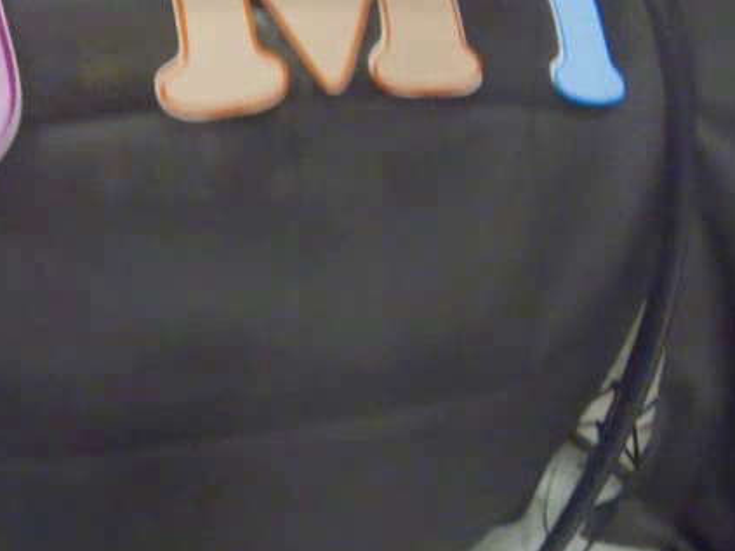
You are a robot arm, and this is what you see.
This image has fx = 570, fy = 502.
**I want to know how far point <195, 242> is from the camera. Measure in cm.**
45.3 cm.

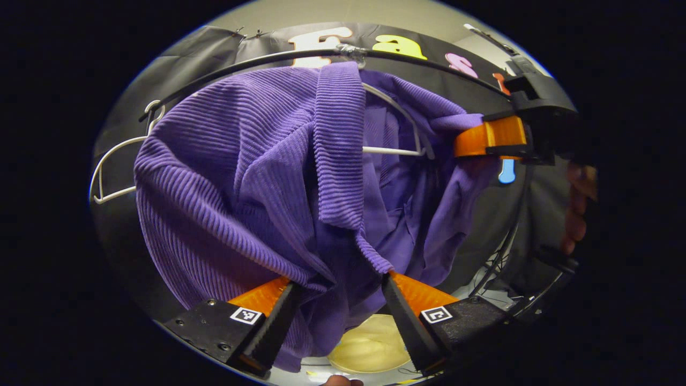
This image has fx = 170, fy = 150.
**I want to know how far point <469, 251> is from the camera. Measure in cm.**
60.7 cm.

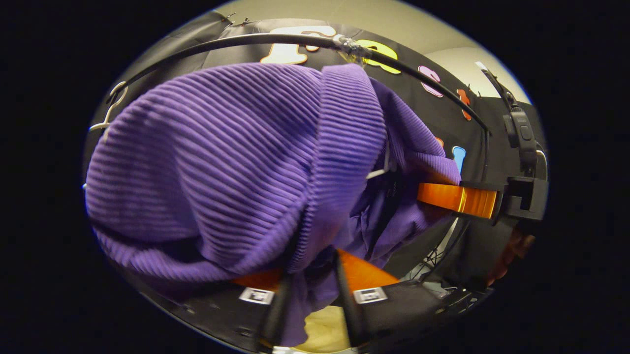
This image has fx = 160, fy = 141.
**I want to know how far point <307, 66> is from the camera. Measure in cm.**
38.8 cm.

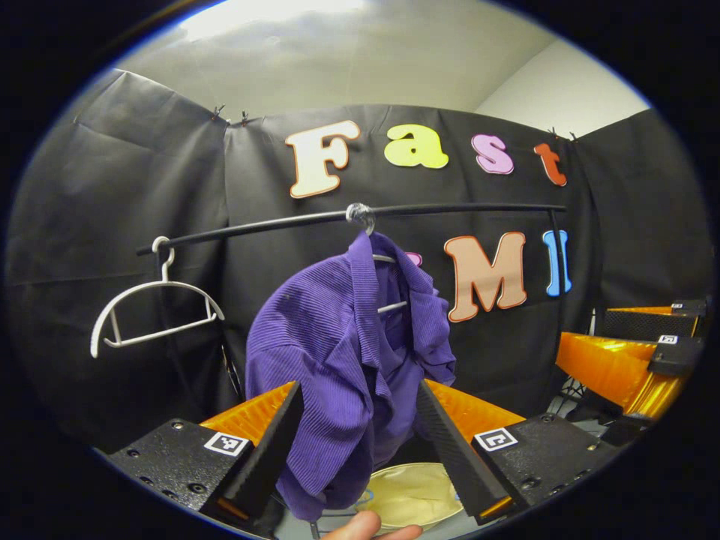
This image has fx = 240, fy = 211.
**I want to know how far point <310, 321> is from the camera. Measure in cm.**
24.5 cm.

